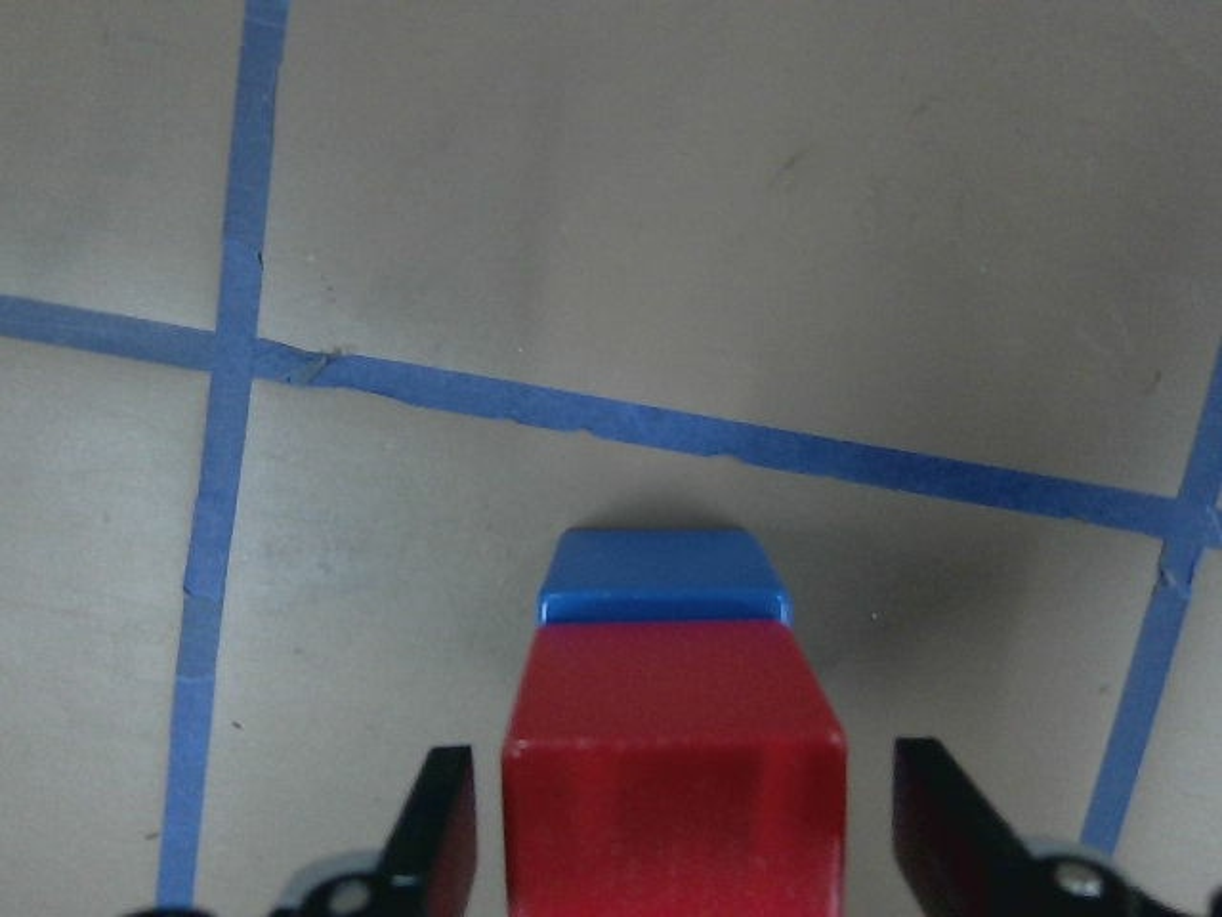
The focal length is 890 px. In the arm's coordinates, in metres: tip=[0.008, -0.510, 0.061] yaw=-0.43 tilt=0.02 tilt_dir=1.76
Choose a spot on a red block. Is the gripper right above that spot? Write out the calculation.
Red block: pixel (673, 763)
Spot straight below the gripper: (680, 778)
Gap right in the image ~ -0.002 m
Gap up in the image ~ 0.017 m
Image right, in the arm's axes = (cos(yaw), sin(yaw)) = (cos(-0.43), sin(-0.43)) = (0.909, -0.417)
Image up, in the arm's axes = (-sin(yaw), cos(yaw)) = (0.417, 0.909)
Move = gap right * image right + gap up * image up = -0.002 * (0.909, -0.417) + 0.017 * (0.417, 0.909) = (0.005, 0.016) m
Goal = tip + move = (0.008, -0.510) + (0.005, 0.016) = (0.013, -0.494) m
Distance to move = sqrt(0.005**2 + 0.016**2) = 0.017 m
Lined up (within 0.02 m)? 0.017 < 0.02, so yes
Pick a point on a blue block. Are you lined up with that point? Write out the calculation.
Blue block: pixel (665, 577)
Spot straight below the gripper: (680, 778)
Gap right in the image ~ -0.001 m
Gap up in the image ~ 0.031 m
Image right, in the arm's axes = (cos(yaw), sin(yaw)) = (cos(-0.43), sin(-0.43)) = (0.909, -0.417)
Image up, in the arm's axes = (-sin(yaw), cos(yaw)) = (0.417, 0.909)
Move = gap right * image right + gap up * image up = -0.001 * (0.909, -0.417) + 0.031 * (0.417, 0.909) = (0.012, 0.029) m
Goal = tip + move = (0.008, -0.510) + (0.012, 0.029) = (0.020, -0.481) m
Distance to move = sqrt(0.012**2 + 0.029**2) = 0.031 m
Lined up (within 0.02 m)? 0.031 >= 0.02, so no
